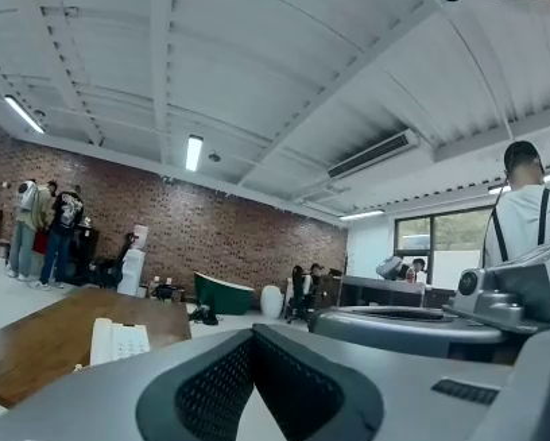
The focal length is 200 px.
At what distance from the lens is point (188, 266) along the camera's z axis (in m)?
3.624

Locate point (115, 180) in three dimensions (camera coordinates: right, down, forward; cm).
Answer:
(-305.2, -79.3, 320.1)

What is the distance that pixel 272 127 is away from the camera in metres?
2.617

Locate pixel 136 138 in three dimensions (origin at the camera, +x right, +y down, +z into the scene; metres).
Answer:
(-2.493, -1.522, 3.077)

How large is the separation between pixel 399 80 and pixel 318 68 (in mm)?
775

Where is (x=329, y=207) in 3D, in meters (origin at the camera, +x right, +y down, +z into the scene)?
(1.414, -0.349, 5.205)

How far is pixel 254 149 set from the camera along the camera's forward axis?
125.16 inches

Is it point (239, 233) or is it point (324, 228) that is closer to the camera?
point (239, 233)

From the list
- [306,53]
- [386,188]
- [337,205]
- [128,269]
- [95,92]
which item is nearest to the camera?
[306,53]

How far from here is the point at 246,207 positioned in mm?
4339

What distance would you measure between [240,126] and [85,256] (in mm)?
3297

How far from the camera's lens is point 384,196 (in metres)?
4.221

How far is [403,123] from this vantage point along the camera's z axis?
2.081m

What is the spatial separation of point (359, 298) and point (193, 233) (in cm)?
314.7

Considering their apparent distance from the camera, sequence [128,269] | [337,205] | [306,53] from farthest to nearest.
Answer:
[337,205] → [128,269] → [306,53]

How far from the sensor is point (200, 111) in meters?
2.393

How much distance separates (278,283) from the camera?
4429 millimetres

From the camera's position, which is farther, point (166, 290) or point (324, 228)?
point (324, 228)

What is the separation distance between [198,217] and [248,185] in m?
1.308

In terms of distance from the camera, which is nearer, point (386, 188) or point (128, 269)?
point (128, 269)

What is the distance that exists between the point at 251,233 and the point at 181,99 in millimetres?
2879

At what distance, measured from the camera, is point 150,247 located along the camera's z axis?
334.9 centimetres

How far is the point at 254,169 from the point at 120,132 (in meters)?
2.572
